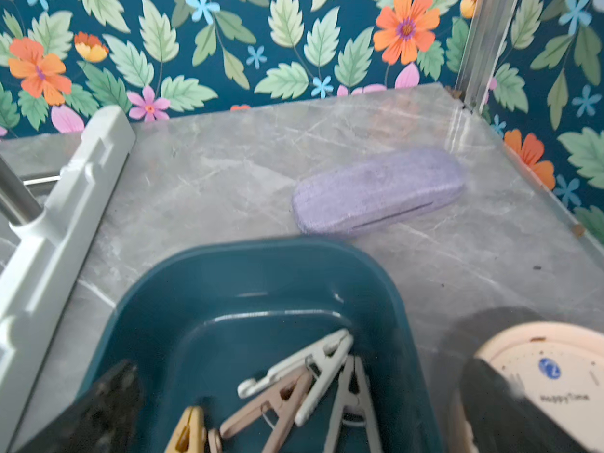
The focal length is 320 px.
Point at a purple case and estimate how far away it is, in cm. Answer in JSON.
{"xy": [376, 192], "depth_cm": 27.3}
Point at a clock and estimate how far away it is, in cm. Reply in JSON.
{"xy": [597, 392], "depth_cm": 16.3}
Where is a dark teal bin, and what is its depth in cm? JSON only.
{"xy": [246, 291], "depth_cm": 22.4}
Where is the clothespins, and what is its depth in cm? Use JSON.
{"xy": [296, 407], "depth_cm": 18.2}
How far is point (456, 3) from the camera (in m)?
0.407
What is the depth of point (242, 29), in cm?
40.7
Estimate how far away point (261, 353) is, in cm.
21.6
